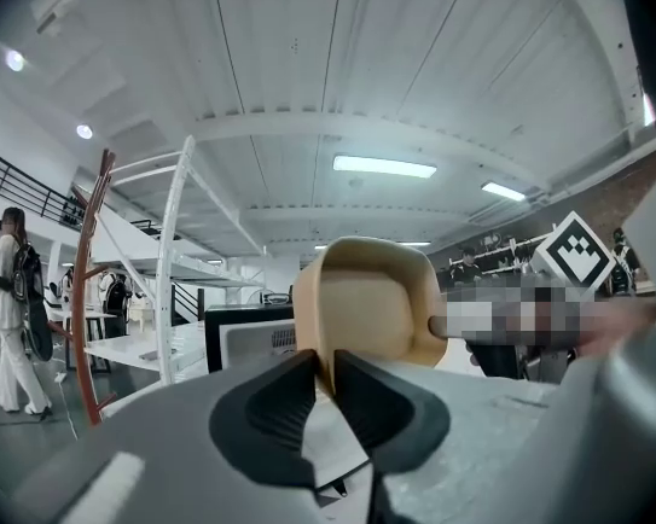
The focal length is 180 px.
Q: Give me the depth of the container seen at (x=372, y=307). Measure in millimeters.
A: 164 mm
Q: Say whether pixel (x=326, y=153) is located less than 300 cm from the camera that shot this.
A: Yes
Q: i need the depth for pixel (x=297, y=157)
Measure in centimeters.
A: 197.9 cm
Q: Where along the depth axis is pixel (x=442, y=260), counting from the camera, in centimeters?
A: 460.5 cm
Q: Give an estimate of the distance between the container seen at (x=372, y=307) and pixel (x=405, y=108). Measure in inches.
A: 79.6 in
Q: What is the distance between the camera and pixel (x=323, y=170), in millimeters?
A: 2276 mm
